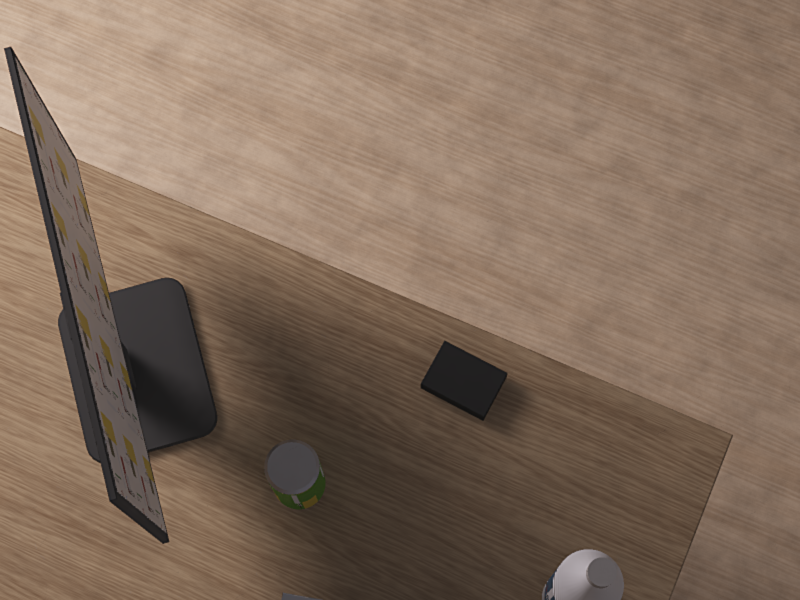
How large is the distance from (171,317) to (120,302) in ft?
0.232

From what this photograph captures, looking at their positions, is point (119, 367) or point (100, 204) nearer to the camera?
point (119, 367)

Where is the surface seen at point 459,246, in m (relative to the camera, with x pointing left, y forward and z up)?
(-0.106, 2.606, 0.095)

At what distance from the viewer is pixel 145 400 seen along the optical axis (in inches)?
73.64

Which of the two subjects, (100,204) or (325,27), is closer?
(100,204)

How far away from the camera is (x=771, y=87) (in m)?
2.689

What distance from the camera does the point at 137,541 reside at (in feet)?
5.998

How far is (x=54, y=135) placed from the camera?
1.687 meters

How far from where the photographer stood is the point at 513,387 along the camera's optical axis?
1880mm

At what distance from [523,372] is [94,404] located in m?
0.647

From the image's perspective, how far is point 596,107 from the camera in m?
2.682

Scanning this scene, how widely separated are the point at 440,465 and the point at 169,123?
3.591 feet

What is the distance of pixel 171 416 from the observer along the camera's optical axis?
73.38 inches

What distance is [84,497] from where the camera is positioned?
184.5cm

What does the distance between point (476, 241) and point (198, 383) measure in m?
0.859

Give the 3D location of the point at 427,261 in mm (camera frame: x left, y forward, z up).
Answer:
(-49, 2599, 68)

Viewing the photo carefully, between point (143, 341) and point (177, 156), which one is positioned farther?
point (177, 156)
